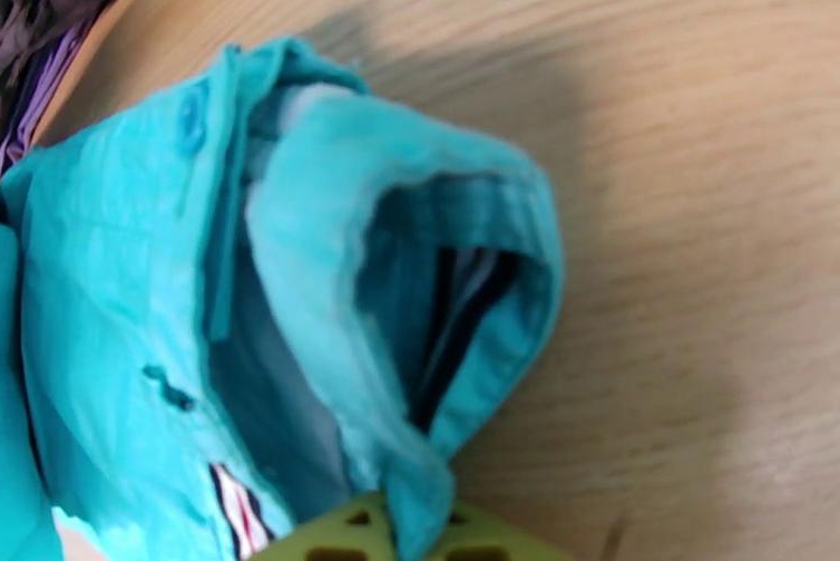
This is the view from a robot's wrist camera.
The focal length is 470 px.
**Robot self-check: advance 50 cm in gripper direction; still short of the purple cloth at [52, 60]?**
no

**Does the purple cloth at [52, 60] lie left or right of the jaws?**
Hmm, left.

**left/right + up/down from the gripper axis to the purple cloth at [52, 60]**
It's 23.7 cm left and 11.6 cm up in the gripper's frame.

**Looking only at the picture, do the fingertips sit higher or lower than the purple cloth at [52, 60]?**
In the picture, the fingertips appear lower than the purple cloth at [52, 60].

